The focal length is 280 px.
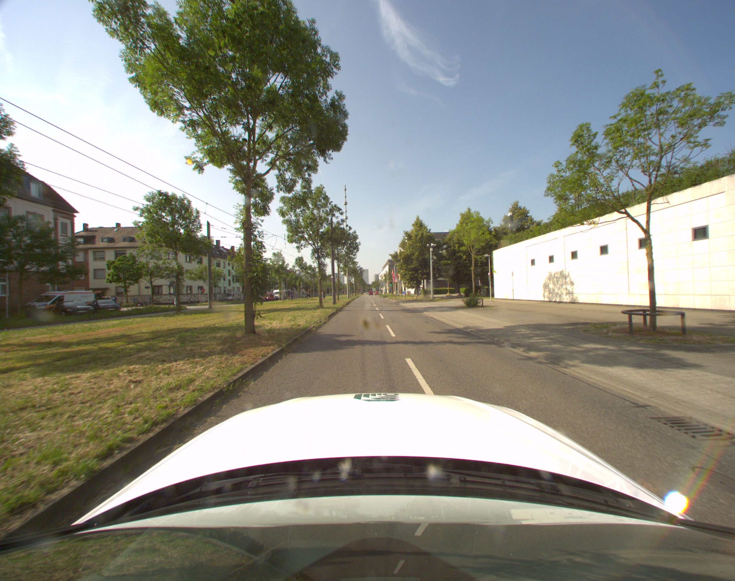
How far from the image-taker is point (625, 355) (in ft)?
18.8

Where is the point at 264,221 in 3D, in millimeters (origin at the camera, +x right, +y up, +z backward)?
(-3337, 2032, -8479)

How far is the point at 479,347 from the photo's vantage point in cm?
731

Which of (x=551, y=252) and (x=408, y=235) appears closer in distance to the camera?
(x=551, y=252)

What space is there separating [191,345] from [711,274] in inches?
787

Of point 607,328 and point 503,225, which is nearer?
point 607,328

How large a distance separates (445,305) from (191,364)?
21825 mm

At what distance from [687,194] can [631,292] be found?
17.2 ft

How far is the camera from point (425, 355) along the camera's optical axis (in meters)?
6.41

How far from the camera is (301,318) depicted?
46.1ft

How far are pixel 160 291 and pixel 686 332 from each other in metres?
61.9

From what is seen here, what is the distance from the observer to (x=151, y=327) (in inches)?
468

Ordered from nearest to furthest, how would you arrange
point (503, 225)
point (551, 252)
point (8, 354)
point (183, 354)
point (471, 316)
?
point (183, 354)
point (8, 354)
point (471, 316)
point (551, 252)
point (503, 225)

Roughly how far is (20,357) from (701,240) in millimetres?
23680

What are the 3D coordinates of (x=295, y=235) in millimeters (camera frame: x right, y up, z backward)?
(-5365, 3647, -19077)

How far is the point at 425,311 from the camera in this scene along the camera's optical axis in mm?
19086

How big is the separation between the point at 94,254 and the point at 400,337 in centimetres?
6379

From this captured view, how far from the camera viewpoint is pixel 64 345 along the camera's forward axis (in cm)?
802

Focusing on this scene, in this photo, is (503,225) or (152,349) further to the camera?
(503,225)

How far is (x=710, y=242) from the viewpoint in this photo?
11.8 meters

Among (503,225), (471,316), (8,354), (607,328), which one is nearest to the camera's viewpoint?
(8,354)

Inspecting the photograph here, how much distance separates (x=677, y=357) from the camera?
5.46 m

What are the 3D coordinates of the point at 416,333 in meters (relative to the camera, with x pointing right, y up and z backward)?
(1.57, -1.54, -9.74)
